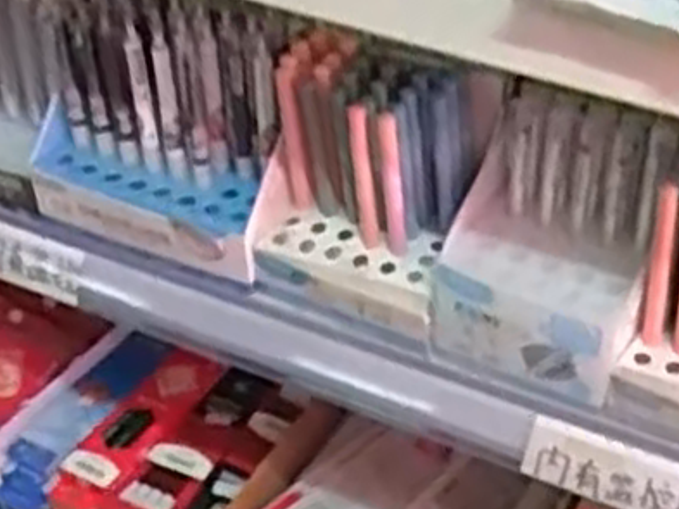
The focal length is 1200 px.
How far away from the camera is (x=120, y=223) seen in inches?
30.96

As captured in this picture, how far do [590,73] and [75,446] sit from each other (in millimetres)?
631

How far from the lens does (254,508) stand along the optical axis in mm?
933

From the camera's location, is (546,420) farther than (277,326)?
No

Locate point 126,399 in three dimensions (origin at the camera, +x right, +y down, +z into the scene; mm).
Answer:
(-178, 123, 1039)

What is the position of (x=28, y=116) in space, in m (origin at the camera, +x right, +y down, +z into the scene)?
(-0.203, -0.090, 0.832)

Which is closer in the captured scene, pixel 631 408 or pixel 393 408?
pixel 631 408

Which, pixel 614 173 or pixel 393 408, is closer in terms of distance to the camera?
pixel 614 173

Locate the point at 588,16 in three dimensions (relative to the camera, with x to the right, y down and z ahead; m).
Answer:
(0.103, -0.098, 0.495)

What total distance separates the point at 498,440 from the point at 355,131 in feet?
0.65

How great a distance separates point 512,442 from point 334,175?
0.619 ft

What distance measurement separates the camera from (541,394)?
667mm

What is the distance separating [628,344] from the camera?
63.9cm

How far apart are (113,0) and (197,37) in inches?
2.34

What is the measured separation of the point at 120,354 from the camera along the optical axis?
1.08m

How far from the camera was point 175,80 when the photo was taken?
0.75 meters

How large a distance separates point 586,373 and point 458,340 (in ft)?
0.25

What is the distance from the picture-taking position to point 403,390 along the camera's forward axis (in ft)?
2.41

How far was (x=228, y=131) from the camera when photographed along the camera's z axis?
758 mm

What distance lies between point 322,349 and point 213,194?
11.8 centimetres

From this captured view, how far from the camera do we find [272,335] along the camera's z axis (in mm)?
777
